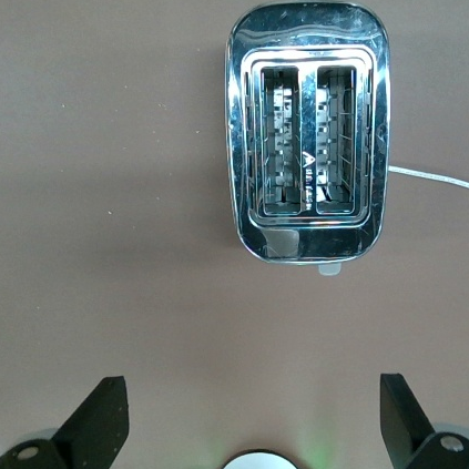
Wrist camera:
- TCP delta to the toaster located at <307, 131>: 4cm to the right, then 12cm up, then 25cm forward
